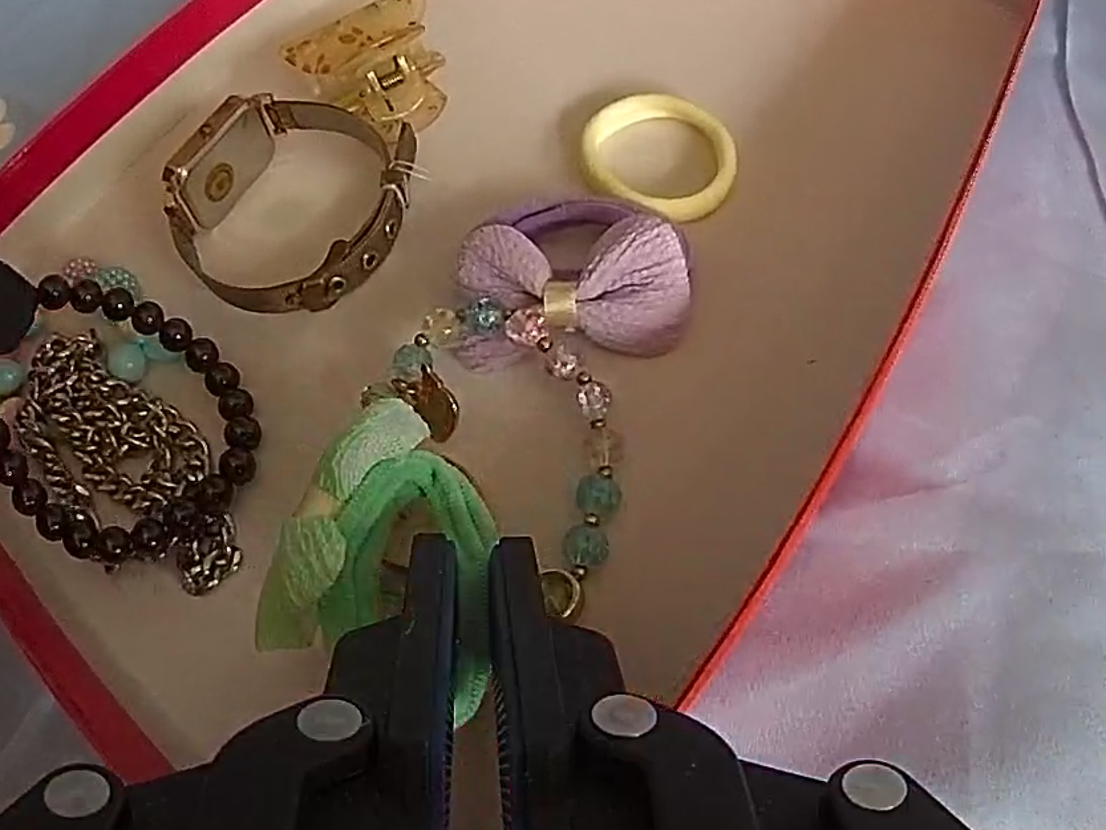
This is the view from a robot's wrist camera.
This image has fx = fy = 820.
### How far does the purple bow located at (626,302) extend at its longest? No need to be exact. Don't use digits.
forty-six millimetres

### Which is closer to the camera if you compare the watch located at (213,169) and the purple bow located at (626,302)?
the purple bow

### how far apart the purple bow located at (626,302) and the watch located at (213,169)
No need to be exact. Don't use digits.
one hundred eight millimetres

